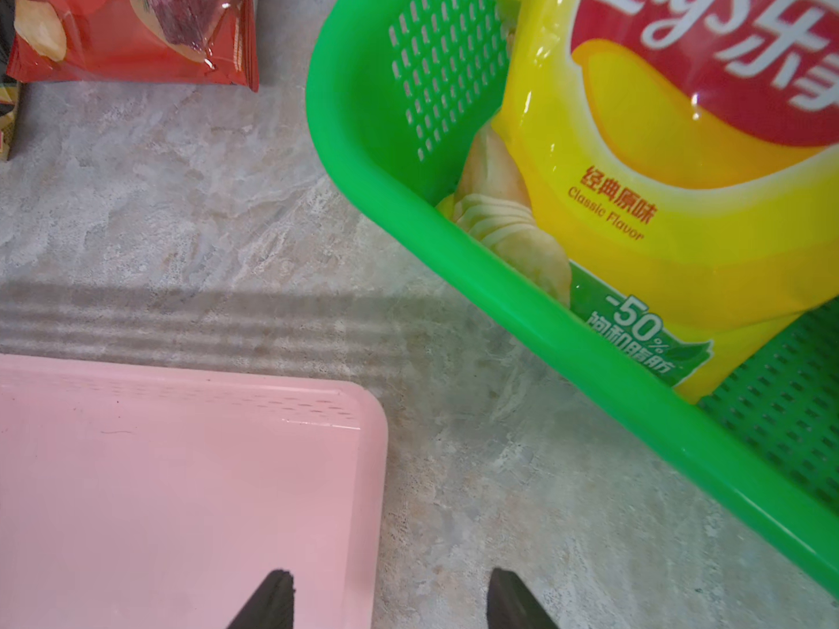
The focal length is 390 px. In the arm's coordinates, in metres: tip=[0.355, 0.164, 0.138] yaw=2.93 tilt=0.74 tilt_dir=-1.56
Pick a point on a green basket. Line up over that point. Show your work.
Green basket: at (781, 444)
Spot straight below the gripper: (437, 522)
Error right in the picture ≈ 0.168 m
Error up in the picture ≈ 0.038 m
Picture right, in the arm's axes = (cos(yaw), sin(yaw)) = (cos(2.93), sin(2.93)) = (-0.978, 0.210)
Picture up, in the arm's axes = (-sin(yaw), cos(yaw)) = (-0.210, -0.978)
Move = error right × picture right + error up × picture up = 0.168 × (-0.978, 0.210) + 0.038 × (-0.210, -0.978) = (-0.172, -0.002) m
Target = tip + move = (0.355, 0.164) + (-0.172, -0.002) = (0.183, 0.162) m
Distance to move = √((-0.172)² + (-0.002)²) = 0.172 m
Lined up before moving (within 0.02 m)? 0.172 ≥ 0.02, so no
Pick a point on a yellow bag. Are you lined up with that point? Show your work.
Yellow bag: at (731, 140)
Spot straight below the gripper: (437, 522)
Error right in the picture ≈ 0.093 m
Error up in the picture ≈ 0.108 m
Picture right, in the arm's axes = (cos(yaw), sin(yaw)) = (cos(2.93), sin(2.93)) = (-0.978, 0.210)
Picture up, in the arm's axes = (-sin(yaw), cos(yaw)) = (-0.210, -0.978)
Move = error right × picture right + error up × picture up = 0.093 × (-0.978, 0.210) + 0.108 × (-0.210, -0.978) = (-0.114, -0.086) m
Target = tip + move = (0.355, 0.164) + (-0.114, -0.086) = (0.241, 0.078) m
Distance to move = √((-0.114)² + (-0.086)²) = 0.143 m
Lined up (within 0.02 m)? 0.143 ≥ 0.02, so no
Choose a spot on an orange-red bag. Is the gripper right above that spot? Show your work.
Orange-red bag: at (78, 39)
Spot straight below the gripper: (437, 522)
Error right in the picture ≈ -0.241 m
Error up in the picture ≈ 0.299 m
Picture right, in the arm's axes = (cos(yaw), sin(yaw)) = (cos(2.93), sin(2.93)) = (-0.978, 0.210)
Picture up, in the arm's axes = (-sin(yaw), cos(yaw)) = (-0.210, -0.978)
Move = error right × picture right + error up × picture up = -0.241 × (-0.978, 0.210) + 0.299 × (-0.210, -0.978) = (0.173, -0.343) m
Target = tip + move = (0.355, 0.164) + (0.173, -0.343) = (0.528, -0.179) m
Distance to move = √(0.173² + (-0.343)²) = 0.384 m
Lined up (within 0.02 m)? 0.384 ≥ 0.02, so no
